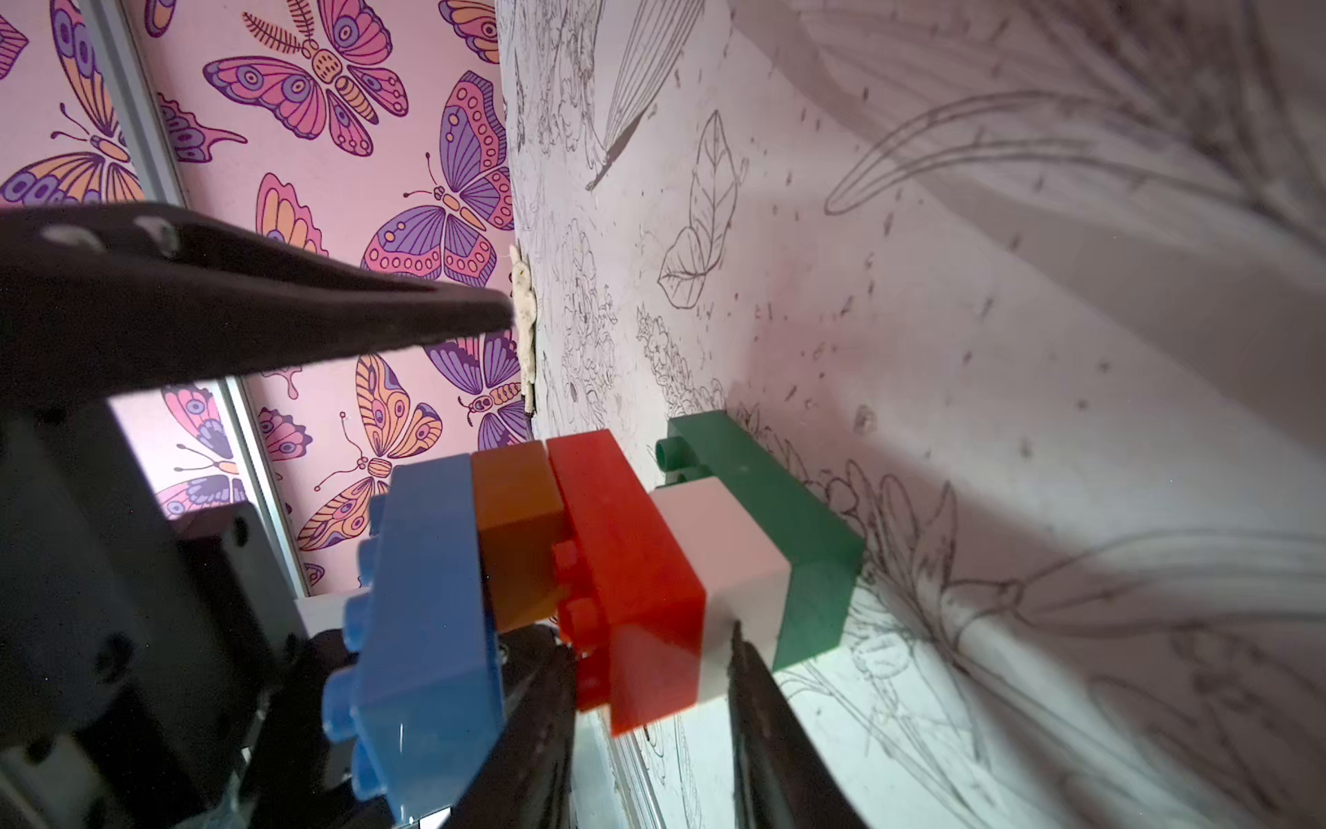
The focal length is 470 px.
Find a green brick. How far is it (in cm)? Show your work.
Location: (706, 447)
Edge pixels: (707, 412), (839, 640)
Span in the image = sqrt((839 - 707)**2 + (640 - 412)**2) = 263 px
Actual span ~ 6.7 cm
Depth = focal length * actual span / span in the image = 470 * 6.7 / 263 = 12.0 cm
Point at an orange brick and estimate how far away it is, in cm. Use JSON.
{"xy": [518, 499], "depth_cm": 11.0}
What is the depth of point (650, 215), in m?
0.19
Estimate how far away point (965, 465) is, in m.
0.08
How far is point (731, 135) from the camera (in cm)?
12.9
